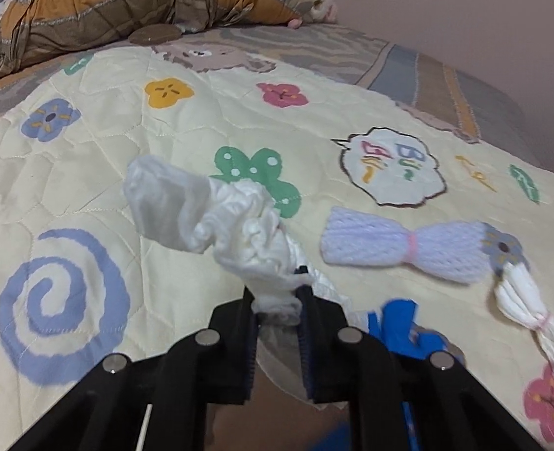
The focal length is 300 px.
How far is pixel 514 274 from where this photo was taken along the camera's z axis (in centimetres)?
21.0

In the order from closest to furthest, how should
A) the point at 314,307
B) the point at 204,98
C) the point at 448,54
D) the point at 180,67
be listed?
1. the point at 314,307
2. the point at 204,98
3. the point at 180,67
4. the point at 448,54

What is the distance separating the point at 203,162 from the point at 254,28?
958 mm

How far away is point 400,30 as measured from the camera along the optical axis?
1.179 meters

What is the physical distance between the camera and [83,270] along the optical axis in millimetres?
183

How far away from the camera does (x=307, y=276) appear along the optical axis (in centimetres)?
11.4

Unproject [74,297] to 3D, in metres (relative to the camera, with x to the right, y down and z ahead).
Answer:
(-0.138, 0.052, 0.170)

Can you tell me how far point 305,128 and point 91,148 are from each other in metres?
0.257

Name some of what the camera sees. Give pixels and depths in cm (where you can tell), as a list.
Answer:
- bed quilt [78, 176]: 23.0 cm
- crumpled white tissue [225, 225]

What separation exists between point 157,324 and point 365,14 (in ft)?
5.288

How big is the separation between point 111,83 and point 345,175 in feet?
1.017

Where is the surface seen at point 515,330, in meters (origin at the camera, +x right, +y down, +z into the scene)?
(0.225, 0.104, 0.206)

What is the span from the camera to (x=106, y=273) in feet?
0.622

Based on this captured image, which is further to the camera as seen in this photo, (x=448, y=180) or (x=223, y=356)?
(x=448, y=180)

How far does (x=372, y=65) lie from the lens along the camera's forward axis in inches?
32.90

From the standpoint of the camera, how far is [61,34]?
22.18 inches

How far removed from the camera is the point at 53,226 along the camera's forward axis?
7.66 inches
